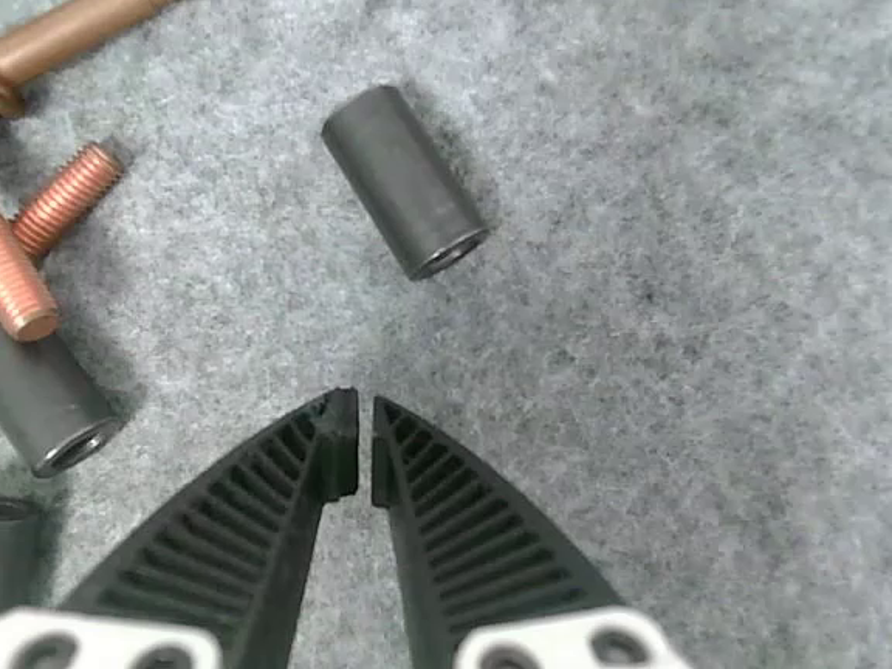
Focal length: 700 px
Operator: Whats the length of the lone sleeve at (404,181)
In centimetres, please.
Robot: Somewhere around 3.7 cm.
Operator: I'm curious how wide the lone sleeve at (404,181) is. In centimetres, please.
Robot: Around 1.7 cm across.
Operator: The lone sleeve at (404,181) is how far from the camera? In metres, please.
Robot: Its depth is about 0.128 m.
